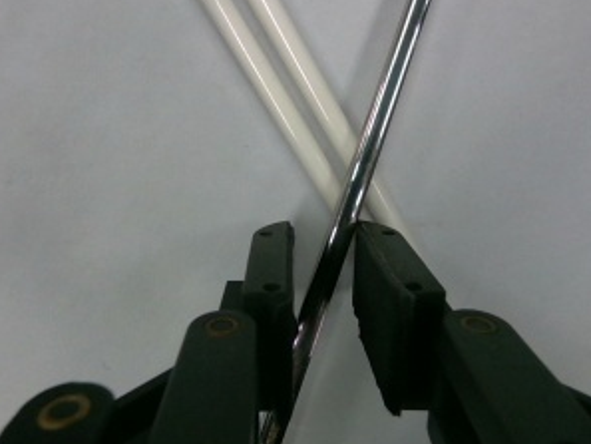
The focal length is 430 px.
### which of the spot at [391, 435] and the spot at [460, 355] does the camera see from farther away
spot at [391, 435]

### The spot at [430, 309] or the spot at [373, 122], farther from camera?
spot at [373, 122]

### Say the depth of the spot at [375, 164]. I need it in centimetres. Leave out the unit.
11.0

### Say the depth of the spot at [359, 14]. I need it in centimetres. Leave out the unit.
10.4

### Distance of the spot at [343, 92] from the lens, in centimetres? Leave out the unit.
10.7

